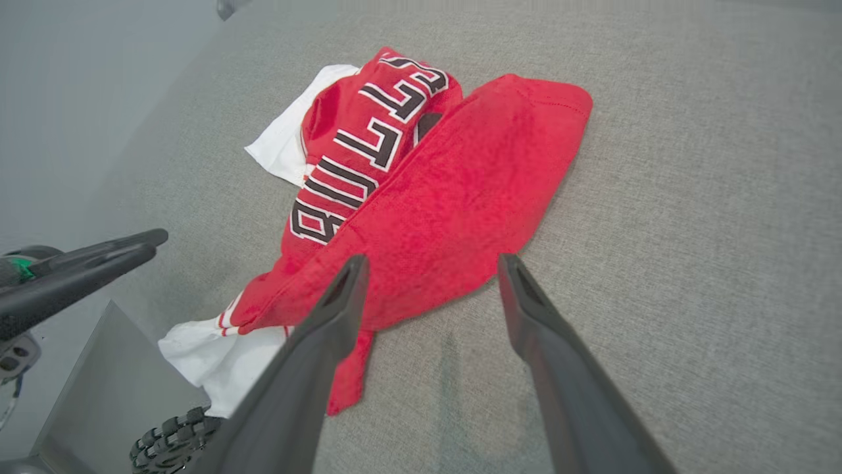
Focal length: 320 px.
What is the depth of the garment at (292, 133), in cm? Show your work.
Real size ≈ 12.7 cm
Edges: (270, 172), (335, 64)
Size in pixels = √((335 - 270)² + (172 - 64)²) = 126 px
Depth = focal length · real size / size in pixels = 320 · 12.7 / 126 = 32.3 cm
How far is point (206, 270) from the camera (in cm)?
30.6
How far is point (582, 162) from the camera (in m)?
0.219
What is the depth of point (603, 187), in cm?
20.8
